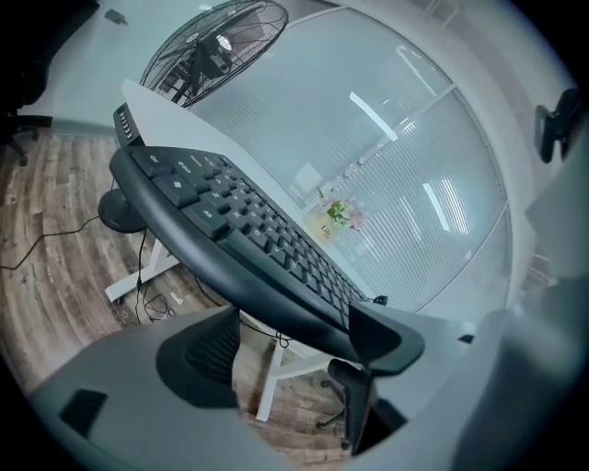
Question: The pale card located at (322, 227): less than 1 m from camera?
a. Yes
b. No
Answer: a. Yes

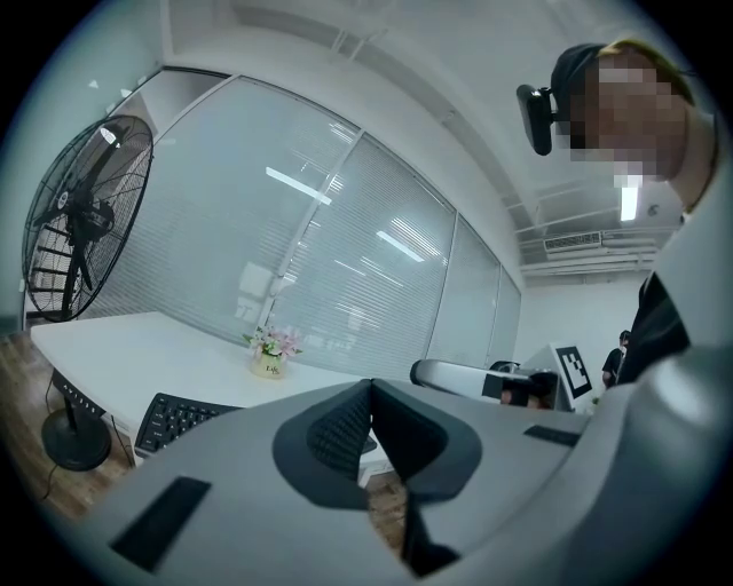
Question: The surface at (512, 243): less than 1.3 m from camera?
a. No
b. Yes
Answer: a. No

